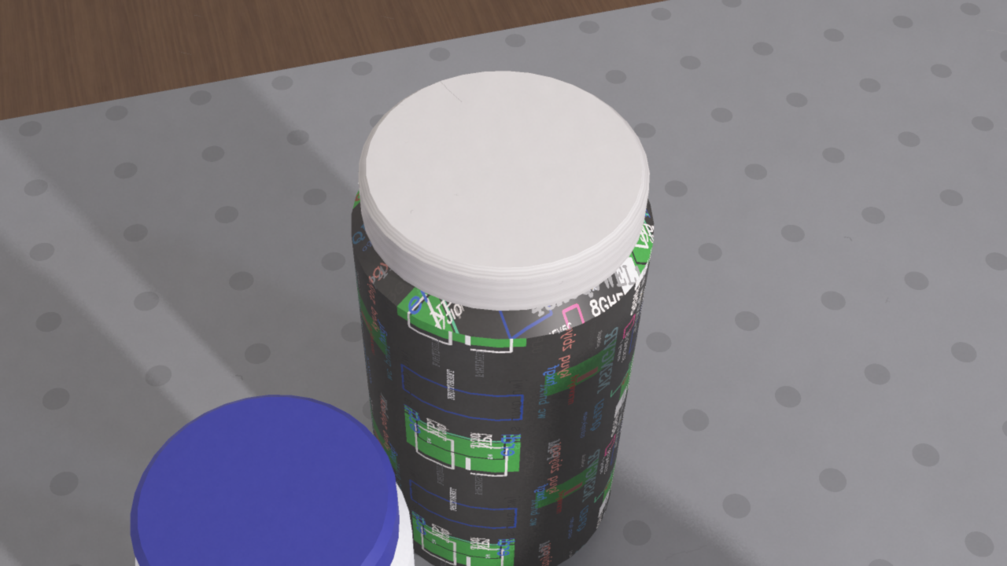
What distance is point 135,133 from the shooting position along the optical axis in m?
0.522

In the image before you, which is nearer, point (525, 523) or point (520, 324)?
point (520, 324)

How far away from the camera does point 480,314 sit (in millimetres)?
293

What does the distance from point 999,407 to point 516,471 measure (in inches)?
7.89

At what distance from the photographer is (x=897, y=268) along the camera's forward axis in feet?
1.587

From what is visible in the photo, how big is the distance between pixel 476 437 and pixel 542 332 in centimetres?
4.7

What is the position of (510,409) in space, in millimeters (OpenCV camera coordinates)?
(2, 32, 317)

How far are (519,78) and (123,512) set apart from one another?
0.660 ft

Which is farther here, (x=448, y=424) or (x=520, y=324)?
(x=448, y=424)

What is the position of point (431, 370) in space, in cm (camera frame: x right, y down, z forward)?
(-1.8, 2.2, 31.1)

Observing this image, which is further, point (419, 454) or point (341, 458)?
point (419, 454)

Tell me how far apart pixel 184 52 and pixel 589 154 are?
1.302m

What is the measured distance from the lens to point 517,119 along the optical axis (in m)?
0.312

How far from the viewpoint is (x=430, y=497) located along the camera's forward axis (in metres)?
0.361

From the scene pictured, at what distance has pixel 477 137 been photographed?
0.308 m

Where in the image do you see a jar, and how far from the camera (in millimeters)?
(501,310), 290 millimeters

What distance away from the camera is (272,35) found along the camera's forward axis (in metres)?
1.540

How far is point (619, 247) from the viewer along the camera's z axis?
292 mm
